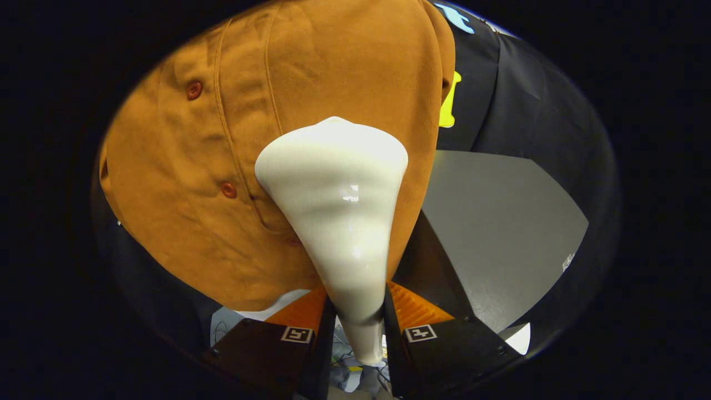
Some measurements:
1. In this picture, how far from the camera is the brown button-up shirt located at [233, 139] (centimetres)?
Roughly 9.2 cm.
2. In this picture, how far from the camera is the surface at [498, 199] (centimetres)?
Roughly 21.2 cm.
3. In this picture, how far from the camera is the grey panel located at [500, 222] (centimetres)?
Roughly 17.9 cm.
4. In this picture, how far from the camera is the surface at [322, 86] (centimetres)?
Roughly 9.1 cm.
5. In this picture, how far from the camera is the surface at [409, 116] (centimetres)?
Roughly 11.7 cm.
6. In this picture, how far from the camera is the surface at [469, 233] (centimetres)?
Roughly 17.0 cm.
